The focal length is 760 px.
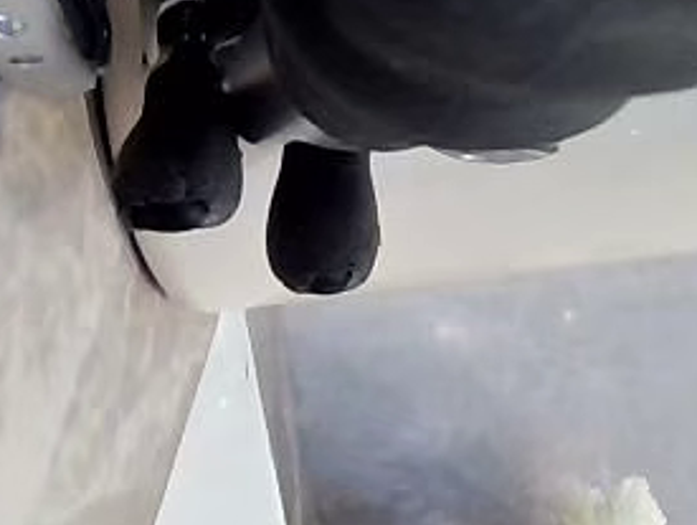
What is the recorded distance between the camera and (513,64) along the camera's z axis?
0.069 meters

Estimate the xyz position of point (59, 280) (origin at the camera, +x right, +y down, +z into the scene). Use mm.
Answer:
(-52, 3, 133)

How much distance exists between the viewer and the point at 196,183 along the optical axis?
109 mm

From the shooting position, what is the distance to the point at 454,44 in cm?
6.7

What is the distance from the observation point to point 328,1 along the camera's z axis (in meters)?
0.068

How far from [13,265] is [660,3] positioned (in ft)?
0.318

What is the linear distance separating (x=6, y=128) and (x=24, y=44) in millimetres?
19

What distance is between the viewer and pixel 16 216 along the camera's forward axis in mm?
116

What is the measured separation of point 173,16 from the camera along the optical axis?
11.8 centimetres

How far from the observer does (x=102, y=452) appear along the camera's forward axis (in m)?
0.155

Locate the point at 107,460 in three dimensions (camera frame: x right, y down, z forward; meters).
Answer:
(-0.050, 0.040, 0.159)

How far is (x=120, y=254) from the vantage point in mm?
163

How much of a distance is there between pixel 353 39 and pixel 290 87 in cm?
1.7

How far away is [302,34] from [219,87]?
0.145 feet

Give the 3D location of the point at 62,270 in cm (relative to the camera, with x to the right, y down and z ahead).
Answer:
(-5.2, 0.1, 13.5)

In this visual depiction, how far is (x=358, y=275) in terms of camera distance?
125 millimetres
